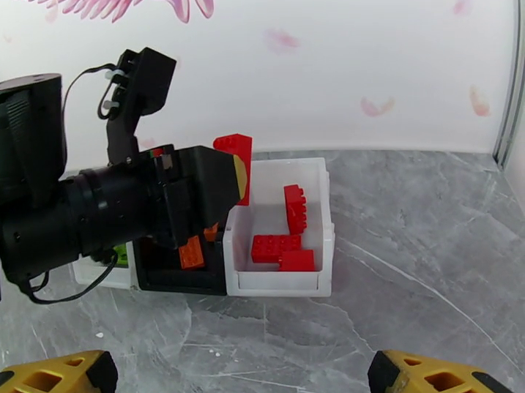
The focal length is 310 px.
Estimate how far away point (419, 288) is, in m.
0.326
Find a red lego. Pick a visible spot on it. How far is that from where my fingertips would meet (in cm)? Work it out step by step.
Where the fingertips would meet: pixel (246, 372), depth ≈ 9.0 cm
Red lego: pixel (267, 248), depth ≈ 39.3 cm
Ahead = object depth - fingertip depth = 39.3 - 9.0 = 30.3 cm
Right of the fingertips ≈ 3.4 cm
Down from the fingertips ≈ -1.3 cm
Distance = √(ahead² + right² + down²) = √(30.3² + 3.4² + (-1.3)²) = 30.5 cm
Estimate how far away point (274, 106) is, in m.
0.530
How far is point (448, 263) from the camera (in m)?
0.336
